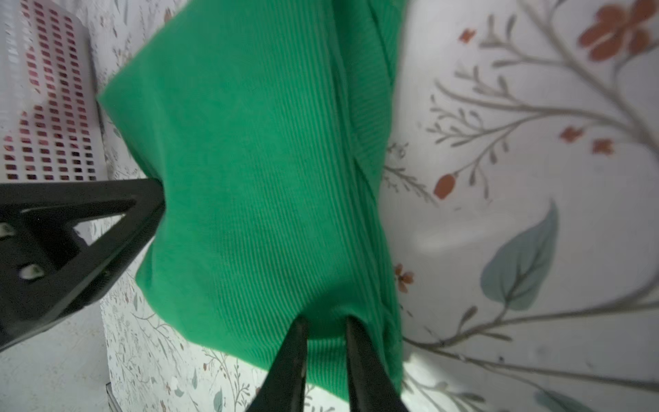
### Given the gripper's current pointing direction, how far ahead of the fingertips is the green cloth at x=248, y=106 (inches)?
Approx. 1.5 inches.

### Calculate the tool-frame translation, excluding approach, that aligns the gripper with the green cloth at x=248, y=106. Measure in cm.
Move the gripper 3.1 centimeters left and 7.7 centimeters up.

